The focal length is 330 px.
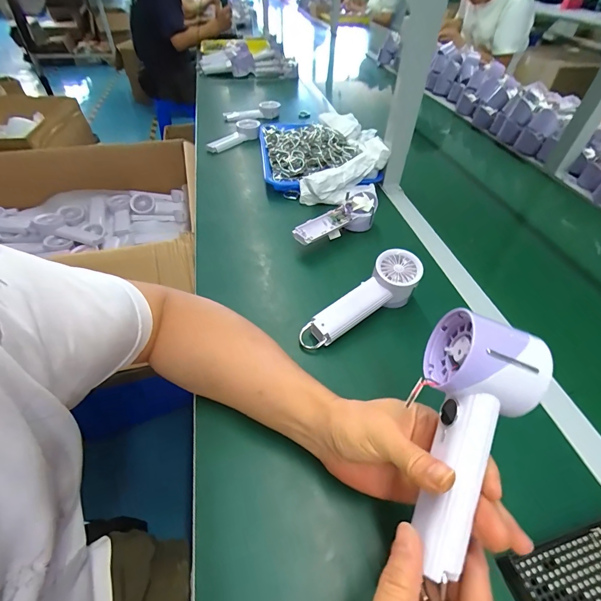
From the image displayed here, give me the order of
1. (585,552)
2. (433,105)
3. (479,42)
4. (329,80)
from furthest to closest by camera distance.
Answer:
(329,80)
(479,42)
(433,105)
(585,552)

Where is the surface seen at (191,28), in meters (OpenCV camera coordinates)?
(-0.475, -1.184, 1.442)

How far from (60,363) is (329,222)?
448 mm

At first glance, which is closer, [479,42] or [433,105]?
[433,105]

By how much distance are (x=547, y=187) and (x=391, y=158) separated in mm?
466

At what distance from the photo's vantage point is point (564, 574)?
0.898ft

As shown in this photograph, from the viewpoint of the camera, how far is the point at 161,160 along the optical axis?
0.86m

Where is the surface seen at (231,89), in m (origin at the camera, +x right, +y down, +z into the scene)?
(-0.268, -0.821, 1.293)

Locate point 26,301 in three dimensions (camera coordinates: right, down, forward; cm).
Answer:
(-17.6, 0.1, 21.3)

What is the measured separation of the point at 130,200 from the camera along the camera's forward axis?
93.5 cm

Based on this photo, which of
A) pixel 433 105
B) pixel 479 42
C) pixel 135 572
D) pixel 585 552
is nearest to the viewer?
pixel 585 552

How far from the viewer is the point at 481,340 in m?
0.22

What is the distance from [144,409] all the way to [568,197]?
1.31 metres

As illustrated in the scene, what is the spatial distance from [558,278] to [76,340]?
1037mm

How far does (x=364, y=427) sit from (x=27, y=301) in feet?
0.82

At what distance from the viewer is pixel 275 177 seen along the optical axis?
2.427 feet

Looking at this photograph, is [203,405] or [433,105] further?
[433,105]

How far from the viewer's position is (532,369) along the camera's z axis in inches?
8.61

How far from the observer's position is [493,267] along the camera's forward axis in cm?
105.1

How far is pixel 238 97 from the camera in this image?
133.2 cm

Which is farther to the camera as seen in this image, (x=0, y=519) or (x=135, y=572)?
(x=135, y=572)

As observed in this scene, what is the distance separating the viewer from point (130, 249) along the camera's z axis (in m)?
0.58

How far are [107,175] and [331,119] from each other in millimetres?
627
